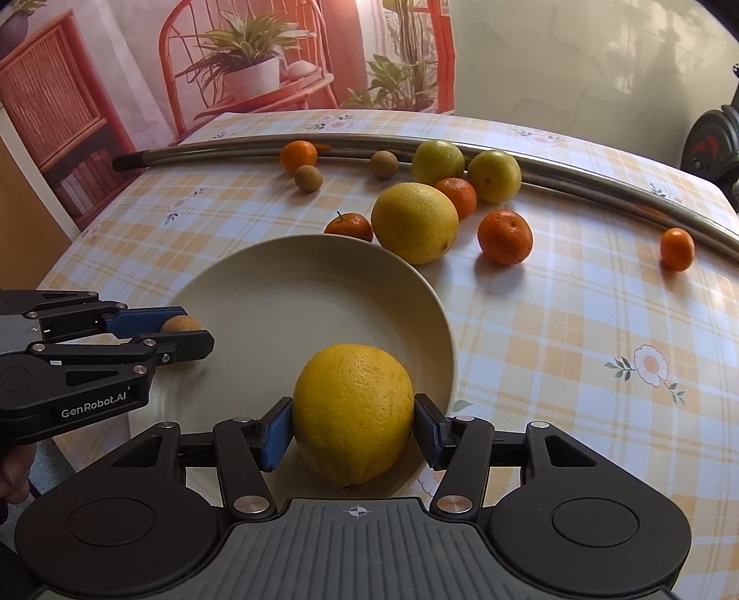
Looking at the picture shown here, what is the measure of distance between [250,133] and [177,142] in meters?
0.33

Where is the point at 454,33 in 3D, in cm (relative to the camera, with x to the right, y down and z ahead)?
(36.6, -104.6, 88.0)

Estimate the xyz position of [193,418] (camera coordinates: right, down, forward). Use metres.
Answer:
(-0.100, 0.060, 0.192)

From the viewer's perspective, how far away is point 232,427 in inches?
3.52

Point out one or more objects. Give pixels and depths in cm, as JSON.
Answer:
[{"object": "big yellow citrus", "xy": [414, 223], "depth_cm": 20.3}, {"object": "long metal tube", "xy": [577, 173], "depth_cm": 24.1}, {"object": "large yellow citrus", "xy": [353, 410], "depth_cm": 11.1}, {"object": "brown fruit", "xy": [180, 324], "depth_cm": 19.7}]

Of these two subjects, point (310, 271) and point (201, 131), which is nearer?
point (310, 271)

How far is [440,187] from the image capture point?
0.25 metres

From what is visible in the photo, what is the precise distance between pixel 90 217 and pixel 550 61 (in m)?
1.50

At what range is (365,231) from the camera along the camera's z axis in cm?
23.6

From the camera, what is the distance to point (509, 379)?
0.18 m

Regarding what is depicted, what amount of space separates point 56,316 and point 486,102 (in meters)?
1.43

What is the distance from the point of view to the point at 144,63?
1.483 feet

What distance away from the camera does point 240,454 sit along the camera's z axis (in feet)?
0.25

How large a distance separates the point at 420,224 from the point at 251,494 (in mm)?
181

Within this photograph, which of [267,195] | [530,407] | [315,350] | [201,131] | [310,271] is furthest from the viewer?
[201,131]

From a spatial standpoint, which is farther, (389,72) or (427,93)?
(427,93)

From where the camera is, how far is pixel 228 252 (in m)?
0.28

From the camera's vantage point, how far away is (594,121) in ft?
3.00
